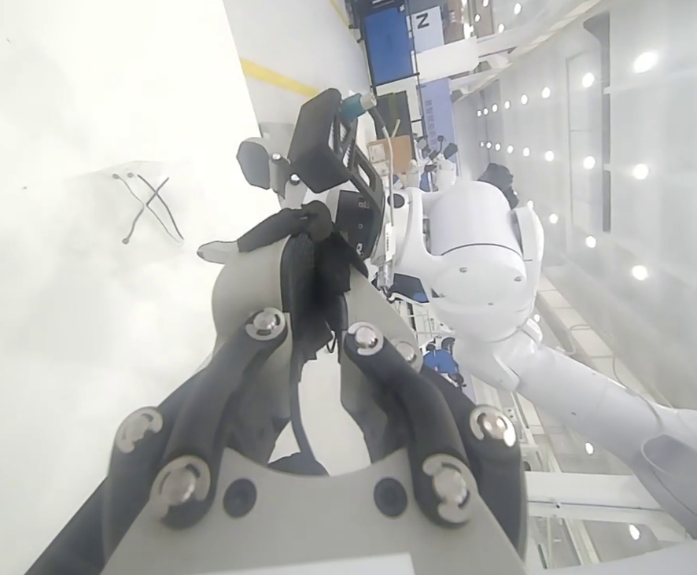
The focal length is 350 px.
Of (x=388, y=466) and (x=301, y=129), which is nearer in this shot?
(x=388, y=466)

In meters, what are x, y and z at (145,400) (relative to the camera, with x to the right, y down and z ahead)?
(-0.195, 0.104, 0.334)

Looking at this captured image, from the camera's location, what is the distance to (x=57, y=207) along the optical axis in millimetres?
256

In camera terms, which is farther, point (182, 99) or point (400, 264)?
point (182, 99)

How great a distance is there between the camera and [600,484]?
459.2 centimetres

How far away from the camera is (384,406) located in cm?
8.9

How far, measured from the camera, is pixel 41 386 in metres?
0.246

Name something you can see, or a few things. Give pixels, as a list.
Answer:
- thin black strand [296,414]

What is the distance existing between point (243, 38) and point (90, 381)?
232.0cm

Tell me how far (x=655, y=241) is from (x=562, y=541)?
154.41 inches

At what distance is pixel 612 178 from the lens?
209.01 inches

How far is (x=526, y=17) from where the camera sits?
18.480 feet

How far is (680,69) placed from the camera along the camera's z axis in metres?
4.143

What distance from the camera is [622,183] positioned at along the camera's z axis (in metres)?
5.160

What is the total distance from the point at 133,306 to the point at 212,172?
22.3 cm

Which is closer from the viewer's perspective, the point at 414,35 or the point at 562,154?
the point at 414,35

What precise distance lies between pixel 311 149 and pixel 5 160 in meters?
0.220

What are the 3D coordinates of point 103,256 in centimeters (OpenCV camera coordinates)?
(-21.8, -2.9, 29.4)
